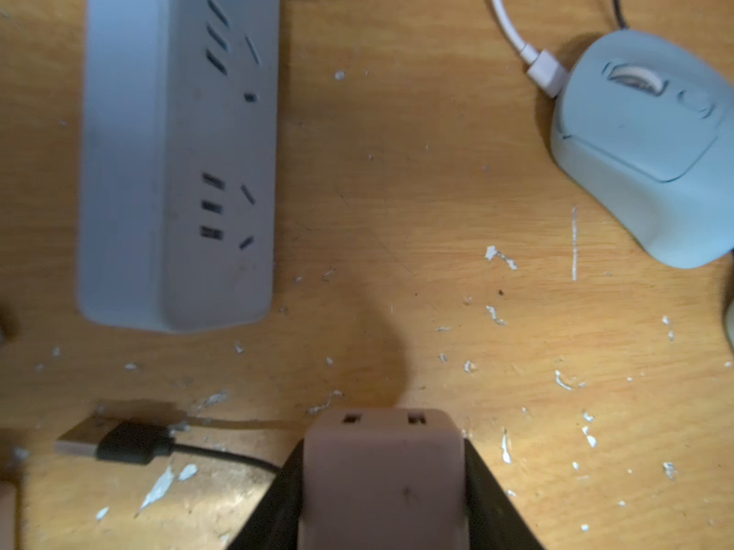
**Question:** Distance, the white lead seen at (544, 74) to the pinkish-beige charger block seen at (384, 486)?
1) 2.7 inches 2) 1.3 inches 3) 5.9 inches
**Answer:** 3

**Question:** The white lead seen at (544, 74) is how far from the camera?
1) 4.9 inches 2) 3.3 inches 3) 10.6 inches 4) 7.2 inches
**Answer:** 1

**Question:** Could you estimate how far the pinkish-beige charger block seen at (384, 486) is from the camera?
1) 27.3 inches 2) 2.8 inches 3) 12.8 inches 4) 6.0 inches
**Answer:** 2

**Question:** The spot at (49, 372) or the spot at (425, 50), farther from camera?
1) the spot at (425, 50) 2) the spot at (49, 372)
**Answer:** 1

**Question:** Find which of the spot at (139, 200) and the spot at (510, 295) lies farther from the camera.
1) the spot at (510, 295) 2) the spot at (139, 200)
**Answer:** 1

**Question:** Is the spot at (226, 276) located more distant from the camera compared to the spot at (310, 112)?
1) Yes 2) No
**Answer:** 2

